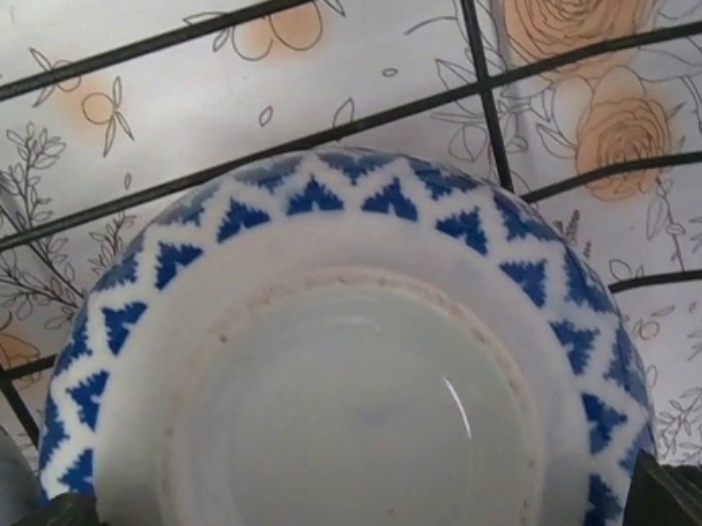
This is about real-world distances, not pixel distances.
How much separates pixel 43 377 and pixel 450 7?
131mm

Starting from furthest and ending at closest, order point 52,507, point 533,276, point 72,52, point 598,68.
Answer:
1. point 598,68
2. point 72,52
3. point 533,276
4. point 52,507

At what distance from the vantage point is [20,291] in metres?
0.163

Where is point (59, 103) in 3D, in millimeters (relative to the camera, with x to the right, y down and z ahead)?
(-62, -34, 149)

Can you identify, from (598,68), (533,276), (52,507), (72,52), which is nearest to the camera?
(52,507)

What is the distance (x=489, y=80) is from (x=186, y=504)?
0.119m

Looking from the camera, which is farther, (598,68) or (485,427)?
(598,68)

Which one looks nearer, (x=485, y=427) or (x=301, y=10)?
(x=485, y=427)

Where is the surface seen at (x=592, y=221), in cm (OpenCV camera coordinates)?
(6.4, -1.1, 18.4)

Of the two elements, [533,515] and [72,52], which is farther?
[72,52]

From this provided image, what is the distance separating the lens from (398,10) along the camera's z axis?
0.508 ft

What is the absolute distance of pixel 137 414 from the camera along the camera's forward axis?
0.308 ft

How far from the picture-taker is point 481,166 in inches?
6.77

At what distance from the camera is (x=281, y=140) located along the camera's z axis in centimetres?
16.1

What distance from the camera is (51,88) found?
0.485ft

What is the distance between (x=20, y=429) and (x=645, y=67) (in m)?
0.180

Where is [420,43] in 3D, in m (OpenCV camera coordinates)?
(0.016, -0.050, 0.158)

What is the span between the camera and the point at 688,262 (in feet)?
0.638

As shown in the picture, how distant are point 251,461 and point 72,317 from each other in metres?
0.095

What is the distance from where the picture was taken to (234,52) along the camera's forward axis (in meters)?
0.152

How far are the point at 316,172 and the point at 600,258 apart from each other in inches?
4.46

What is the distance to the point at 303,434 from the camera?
91mm
